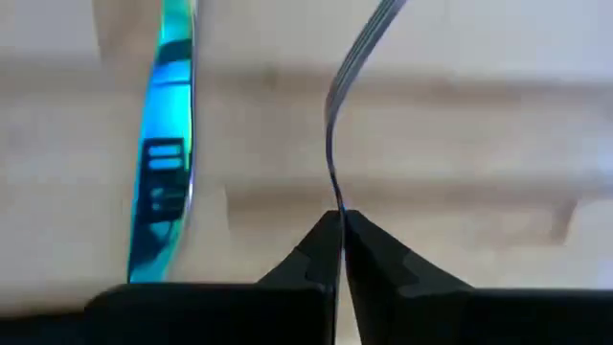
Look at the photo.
> Find the distance between the spot at x=258, y=262 and the camera. Measure in centimetres.
14.1 cm.
> Which of the spot at x=340, y=31 and the spot at x=550, y=114 is at the greater distance from the camera?
The spot at x=550, y=114.
> For this image, determine the depth of the spot at x=218, y=214. Measure in centimetres.
13.2 cm.
